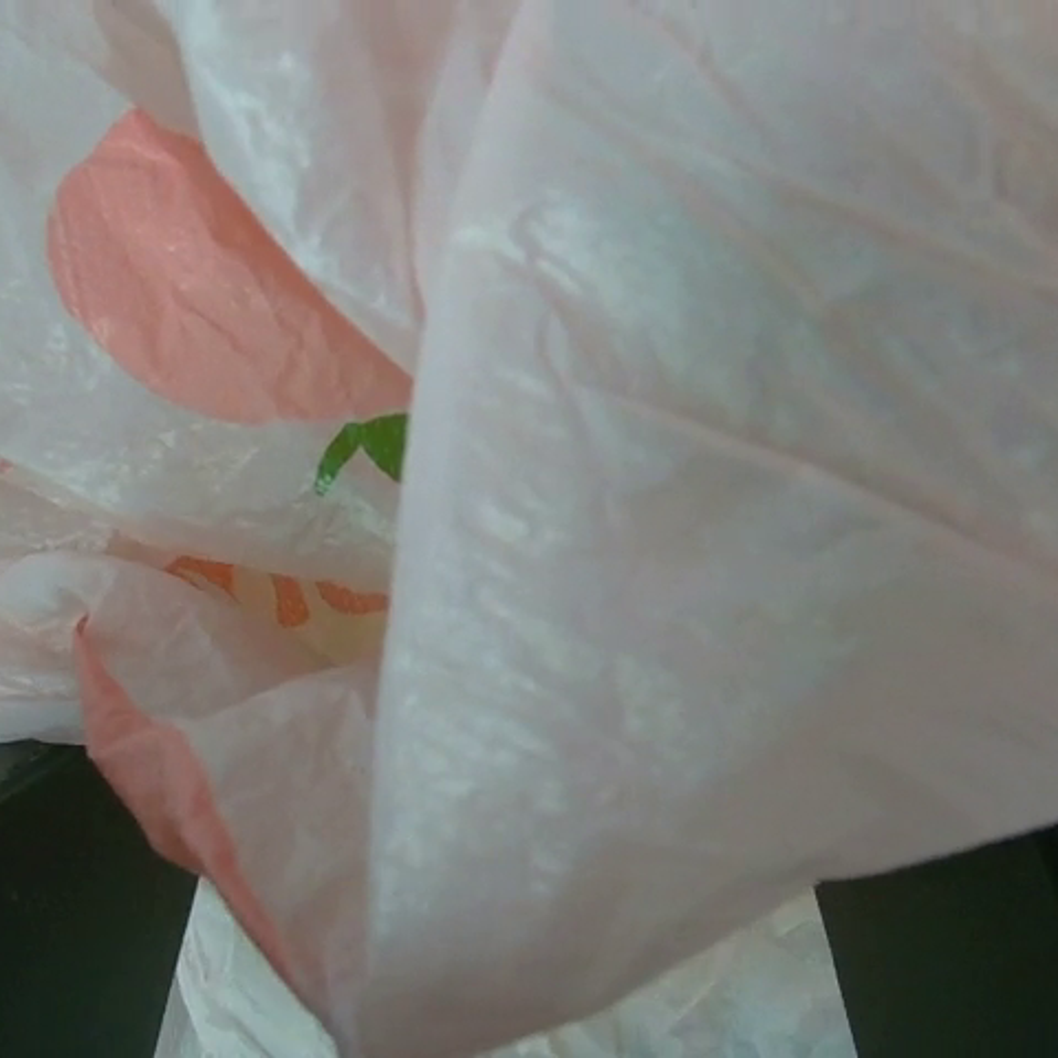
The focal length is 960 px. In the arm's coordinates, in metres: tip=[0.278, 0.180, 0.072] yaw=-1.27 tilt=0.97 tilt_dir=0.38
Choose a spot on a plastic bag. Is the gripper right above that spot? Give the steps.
Plastic bag: pixel (909, 314)
Where the gripper would land: (503, 642)
Offset right in the picture ≈ 0.045 m
Offset up in the picture ≈ 0.031 m
Picture right, in the arm's axes = (cos(yaw), sin(yaw)) = (cos(-1.27), sin(-1.27)) = (0.296, -0.955)
Picture up, in the arm's axes = (-sin(yaw), cos(yaw)) = (0.955, 0.296)
Move = offset right × picture right + offset up × picture up = 0.045 × (0.296, -0.955) + 0.031 × (0.955, 0.296) = (0.043, -0.034) m
Target = tip + move = (0.278, 0.180) + (0.043, -0.034) = (0.321, 0.146) m
Distance to move = √(0.043² + (-0.034)²) = 0.055 m
Lined up (within 0.02 m)? 0.055 ≥ 0.02, so no
